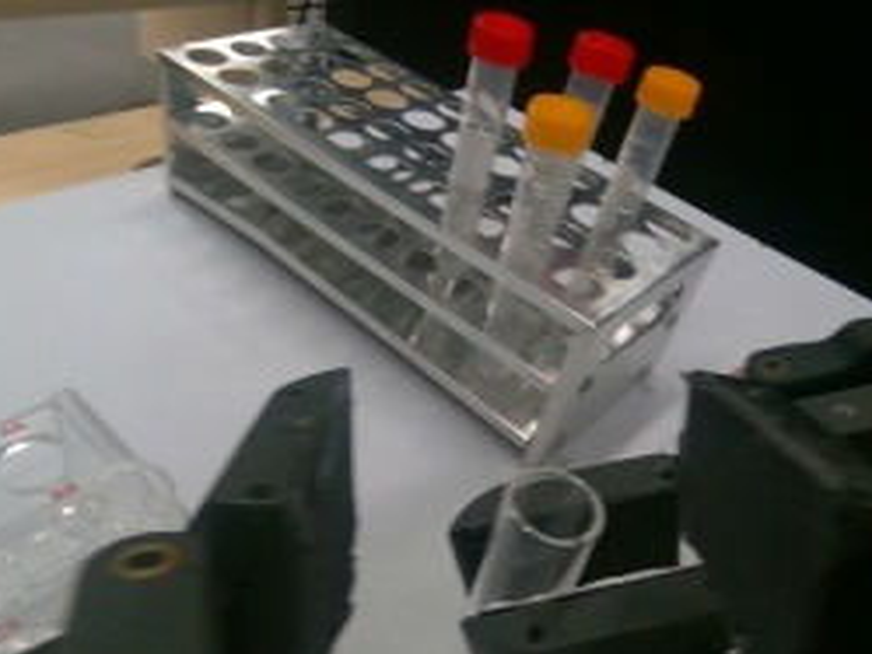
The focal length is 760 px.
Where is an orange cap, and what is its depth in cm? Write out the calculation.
Position in the image: (558, 113)
Edges: (523, 124), (593, 124)
Span in pixels = 593 − 523 = 70 px
Physical span ≈ 2.2 cm
Depth = focal length × physical span ÷ span in pixels = 760 × 2.2 ÷ 70 = 23.9 cm
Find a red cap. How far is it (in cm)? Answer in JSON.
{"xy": [499, 43], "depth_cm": 25.8}
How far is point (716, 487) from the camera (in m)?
0.095
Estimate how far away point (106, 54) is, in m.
2.171
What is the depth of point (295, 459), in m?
0.082
